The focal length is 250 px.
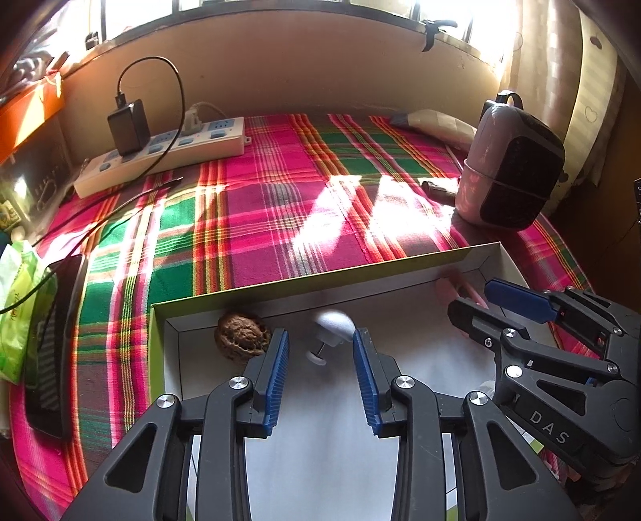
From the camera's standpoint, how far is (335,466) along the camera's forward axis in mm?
99

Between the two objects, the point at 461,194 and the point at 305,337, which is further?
the point at 461,194

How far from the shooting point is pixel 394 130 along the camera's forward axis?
34.8 cm

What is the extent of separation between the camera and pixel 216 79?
0.927 feet

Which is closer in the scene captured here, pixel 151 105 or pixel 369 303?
pixel 369 303

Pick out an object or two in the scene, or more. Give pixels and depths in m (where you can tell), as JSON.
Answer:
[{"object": "green packet", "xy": [20, 309]}, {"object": "dark phone", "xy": [56, 333]}, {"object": "walnut", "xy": [242, 338], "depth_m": 0.110}, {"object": "small stem", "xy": [334, 326], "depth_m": 0.121}, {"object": "charger", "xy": [129, 128]}]

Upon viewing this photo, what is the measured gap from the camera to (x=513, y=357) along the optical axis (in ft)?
0.259

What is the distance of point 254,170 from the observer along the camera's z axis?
0.775ft

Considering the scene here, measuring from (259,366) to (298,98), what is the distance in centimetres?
42.5

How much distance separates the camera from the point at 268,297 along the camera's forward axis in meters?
0.128

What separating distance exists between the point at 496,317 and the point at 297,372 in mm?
112

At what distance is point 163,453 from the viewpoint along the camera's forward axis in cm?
4.3

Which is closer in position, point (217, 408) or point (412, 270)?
point (217, 408)

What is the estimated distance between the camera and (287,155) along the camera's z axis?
26.0 centimetres

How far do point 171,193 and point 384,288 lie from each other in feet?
0.717

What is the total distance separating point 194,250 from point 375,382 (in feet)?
0.514

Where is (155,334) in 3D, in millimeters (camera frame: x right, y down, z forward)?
(-82, 31, 101)

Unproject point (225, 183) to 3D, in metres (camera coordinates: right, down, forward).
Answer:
(-0.093, -0.088, 0.220)
